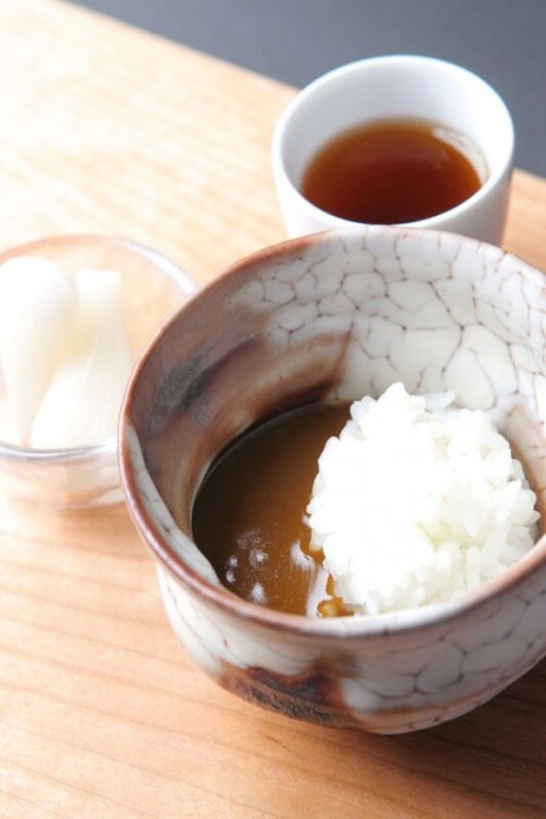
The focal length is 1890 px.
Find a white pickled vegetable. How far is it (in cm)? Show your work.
Location: (87, 370)
Edges: (68, 445), (114, 272)
Span in pixels = sqrt((114 - 68)**2 + (445 - 272)**2) = 179 px
True span ~ 5.0 cm
Depth = focal length * true span / span in pixels = 1890 * 5.0 / 179 = 52.8 cm
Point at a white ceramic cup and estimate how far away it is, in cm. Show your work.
Location: (398, 101)
Edges: (274, 130), (512, 140)
Span in pixels = sqrt((512 - 274)**2 + (140 - 130)**2) = 238 px
True span ~ 6.9 cm
Depth = focal length * true span / span in pixels = 1890 * 6.9 / 238 = 54.8 cm
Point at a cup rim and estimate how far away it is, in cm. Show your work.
Location: (370, 63)
Edges: (273, 138), (513, 136)
Span in pixels = sqrt((513 - 273)**2 + (138 - 136)**2) = 240 px
True span ~ 6.9 cm
Depth = focal length * true span / span in pixels = 1890 * 6.9 / 240 = 54.3 cm
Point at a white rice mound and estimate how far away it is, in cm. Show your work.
Location: (419, 502)
Edges: (324, 556), (508, 451)
Span in pixels = sqrt((508 - 324)**2 + (556 - 451)**2) = 212 px
True span ~ 5.1 cm
Depth = focal length * true span / span in pixels = 1890 * 5.1 / 212 = 45.5 cm
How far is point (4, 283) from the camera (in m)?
0.536
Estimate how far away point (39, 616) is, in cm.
50.1
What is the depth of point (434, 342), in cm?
48.8
